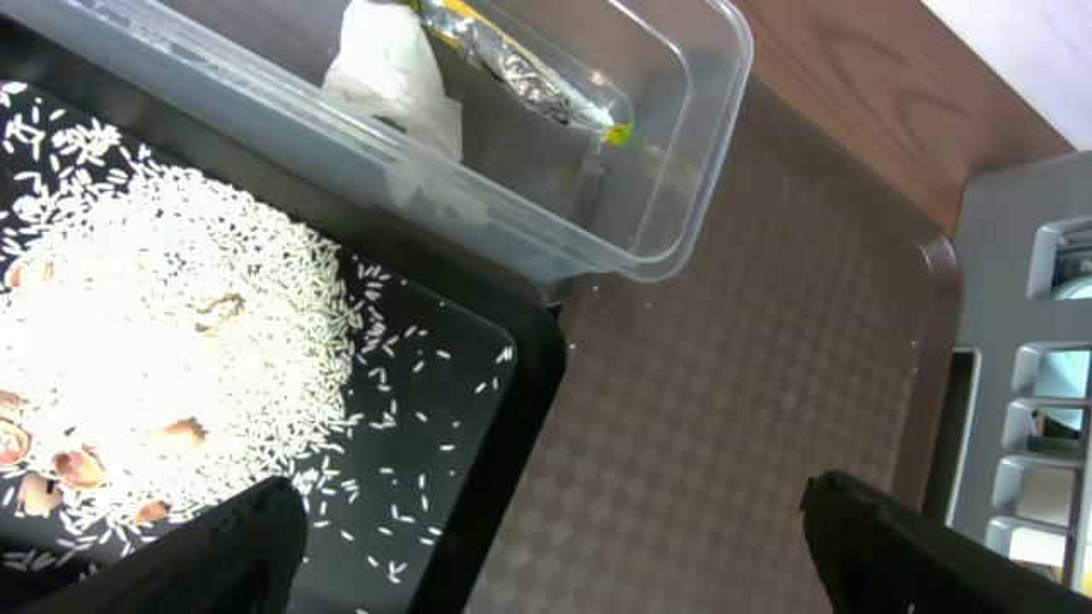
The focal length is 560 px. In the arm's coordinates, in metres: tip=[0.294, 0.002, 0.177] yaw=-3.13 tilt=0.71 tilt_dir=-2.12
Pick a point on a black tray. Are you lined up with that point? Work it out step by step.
Black tray: at (475, 316)
Spot straight below the gripper: (387, 424)
Offset right in the picture ≈ 0.041 m
Offset up in the picture ≈ 0.054 m
Picture right, in the arm's axes = (cos(yaw), sin(yaw)) = (cos(-3.13), sin(-3.13)) = (-1.000, -0.012)
Picture up, in the arm's axes = (-sin(yaw), cos(yaw)) = (0.012, -1.000)
Move = offset right · picture right + offset up · picture up = 0.041 · (-1.000, -0.012) + 0.054 · (0.012, -1.000) = (-0.040, -0.054) m
Target = tip + move = (0.294, 0.002) + (-0.040, -0.054) = (0.254, -0.052) m
Length of the move = √((-0.040)² + (-0.054)²) = 0.067 m
Lined up (within 0.02 m)? 0.067 ≥ 0.02, so no
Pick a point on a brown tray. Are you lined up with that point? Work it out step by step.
Brown tray: at (756, 377)
Spot straight below the gripper: (387, 424)
Offset right in the picture ≈ 0.228 m
Offset up in the picture ≈ 0.024 m
Picture right, in the arm's axes = (cos(yaw), sin(yaw)) = (cos(-3.13), sin(-3.13)) = (-1.000, -0.012)
Picture up, in the arm's axes = (-sin(yaw), cos(yaw)) = (0.012, -1.000)
Move = offset right · picture right + offset up · picture up = 0.228 · (-1.000, -0.012) + 0.024 · (0.012, -1.000) = (-0.228, -0.027) m
Target = tip + move = (0.294, 0.002) + (-0.228, -0.027) = (0.066, -0.025) m
Length of the move = √((-0.228)² + (-0.027)²) = 0.230 m
Lined up (within 0.02 m)? 0.230 ≥ 0.02, so no
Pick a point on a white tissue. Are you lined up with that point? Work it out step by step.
White tissue: at (384, 79)
Spot straight below the gripper: (387, 424)
Offset right in the picture ≈ -0.012 m
Offset up in the picture ≈ 0.156 m
Picture right, in the arm's axes = (cos(yaw), sin(yaw)) = (cos(-3.13), sin(-3.13)) = (-1.000, -0.012)
Picture up, in the arm's axes = (-sin(yaw), cos(yaw)) = (0.012, -1.000)
Move = offset right · picture right + offset up · picture up = -0.012 · (-1.000, -0.012) + 0.156 · (0.012, -1.000) = (0.014, -0.156) m
Target = tip + move = (0.294, 0.002) + (0.014, -0.156) = (0.308, -0.154) m
Length of the move = √(0.014² + (-0.156)²) = 0.157 m
Lined up (within 0.02 m)? 0.157 ≥ 0.02, so no
